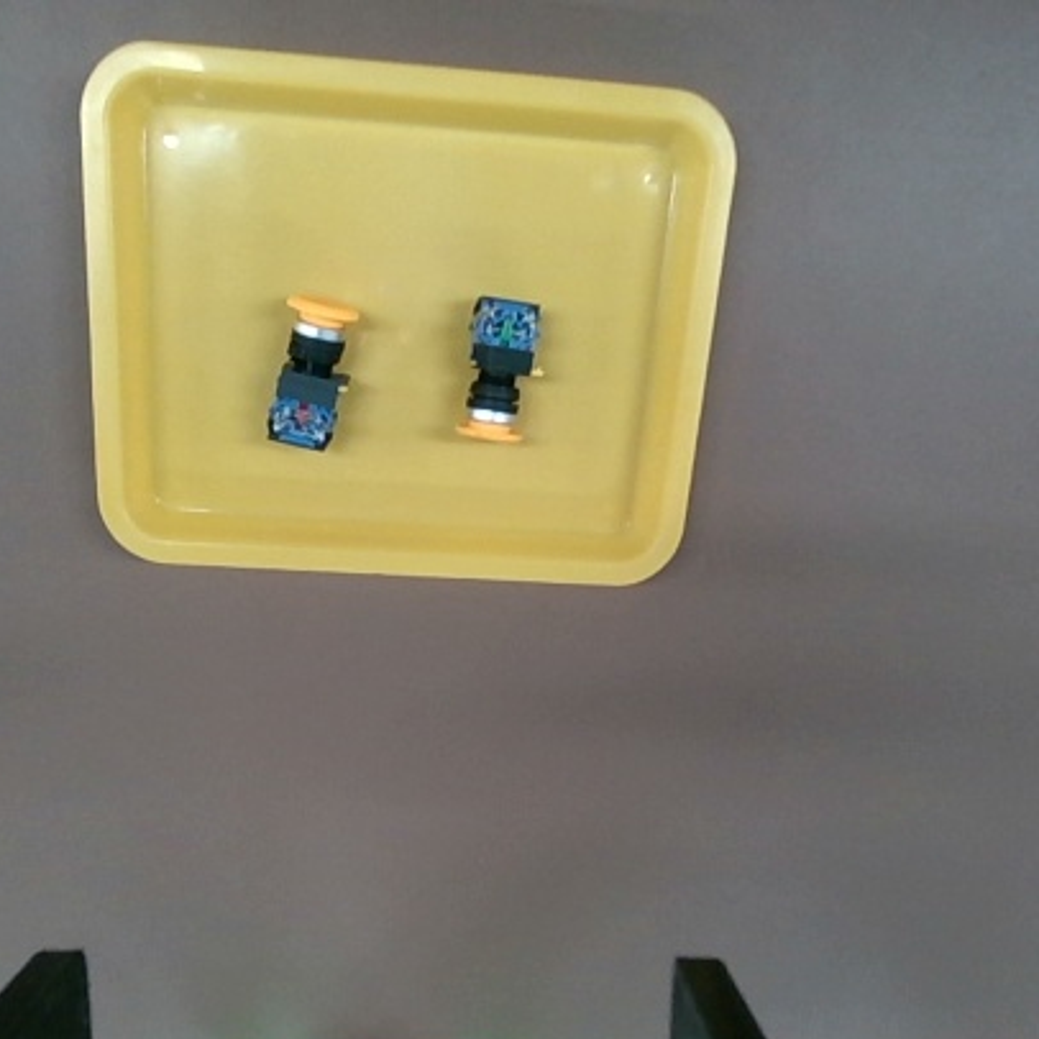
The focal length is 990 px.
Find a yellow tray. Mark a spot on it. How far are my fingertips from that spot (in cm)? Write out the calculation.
Where the fingertips would meet: at (391, 978), depth ≈ 16.4 cm
Yellow tray: at (254, 177), depth ≈ 52.8 cm
Ahead = object depth - fingertip depth = 52.8 - 16.4 = 36.4 cm
Right of the fingertips ≈ -9.8 cm
Down from the fingertips ≈ -29.6 cm
Straight-line distance = √(ahead² + right² + down²) = √(36.4² + (-9.8)² + (-29.6)²) = 47.9 cm
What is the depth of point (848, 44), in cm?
52.2
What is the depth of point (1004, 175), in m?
0.547
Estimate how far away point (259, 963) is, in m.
0.693
